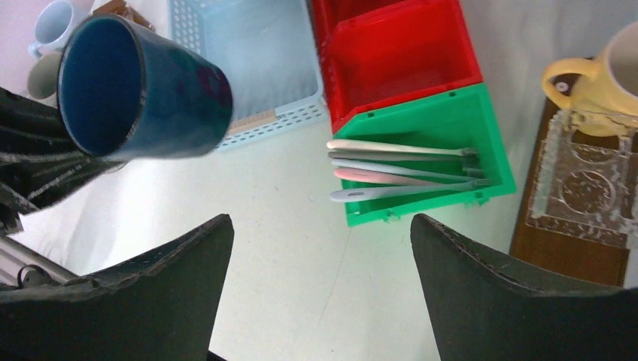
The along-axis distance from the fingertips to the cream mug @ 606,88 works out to 0.15 meters.
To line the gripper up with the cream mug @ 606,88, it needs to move 0.24 meters to the right.
